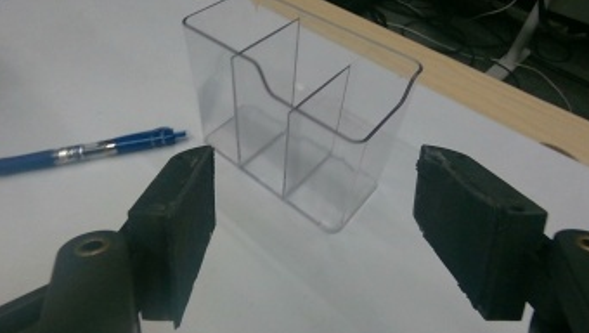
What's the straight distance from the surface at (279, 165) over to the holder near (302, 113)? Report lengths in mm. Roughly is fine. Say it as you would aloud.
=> fifty-two millimetres
